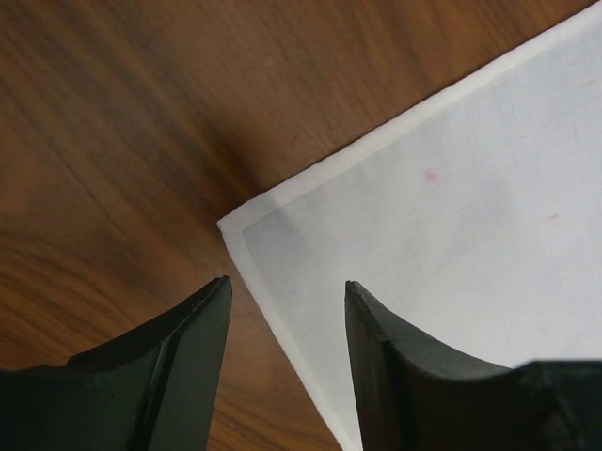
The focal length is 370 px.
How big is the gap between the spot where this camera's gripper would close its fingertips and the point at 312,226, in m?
0.050

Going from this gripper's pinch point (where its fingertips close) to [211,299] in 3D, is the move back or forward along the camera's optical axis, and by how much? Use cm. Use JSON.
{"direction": "back", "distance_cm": 3.0}

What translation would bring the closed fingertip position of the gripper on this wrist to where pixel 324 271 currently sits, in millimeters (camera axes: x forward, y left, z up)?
(50, -18, 1)

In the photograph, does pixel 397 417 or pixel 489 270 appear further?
pixel 489 270

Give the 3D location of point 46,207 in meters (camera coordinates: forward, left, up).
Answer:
(0.161, 0.116, 0.009)

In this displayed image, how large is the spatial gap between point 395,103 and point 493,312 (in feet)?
0.482

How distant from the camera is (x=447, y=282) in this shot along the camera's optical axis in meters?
0.217

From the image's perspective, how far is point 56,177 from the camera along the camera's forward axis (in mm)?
158

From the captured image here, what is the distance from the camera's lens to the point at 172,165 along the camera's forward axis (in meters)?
0.167

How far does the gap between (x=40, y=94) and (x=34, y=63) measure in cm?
1.2

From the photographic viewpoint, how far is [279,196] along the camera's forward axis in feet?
0.593

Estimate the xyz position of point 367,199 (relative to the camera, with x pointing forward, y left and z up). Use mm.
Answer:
(191, -31, 15)

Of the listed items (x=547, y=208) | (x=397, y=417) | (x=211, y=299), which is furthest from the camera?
(x=547, y=208)

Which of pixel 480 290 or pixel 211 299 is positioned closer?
pixel 211 299

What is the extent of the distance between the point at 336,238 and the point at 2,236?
155 millimetres

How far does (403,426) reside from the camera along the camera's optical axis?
64 mm

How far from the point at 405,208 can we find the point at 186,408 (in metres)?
0.145

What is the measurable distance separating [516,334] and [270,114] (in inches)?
8.35

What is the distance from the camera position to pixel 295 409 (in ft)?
0.736

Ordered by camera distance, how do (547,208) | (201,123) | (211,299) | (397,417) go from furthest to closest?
(547,208), (201,123), (211,299), (397,417)

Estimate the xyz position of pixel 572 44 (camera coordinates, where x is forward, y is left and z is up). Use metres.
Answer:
(0.187, -0.136, 0.095)

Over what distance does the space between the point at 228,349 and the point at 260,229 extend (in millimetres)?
72

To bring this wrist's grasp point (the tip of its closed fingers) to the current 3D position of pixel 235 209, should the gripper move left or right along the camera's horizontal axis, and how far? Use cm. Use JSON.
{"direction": "left", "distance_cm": 2.7}

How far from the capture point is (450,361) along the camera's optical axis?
7.3 centimetres

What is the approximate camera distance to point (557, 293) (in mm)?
237

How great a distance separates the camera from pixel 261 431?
224 millimetres

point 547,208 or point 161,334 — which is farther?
point 547,208
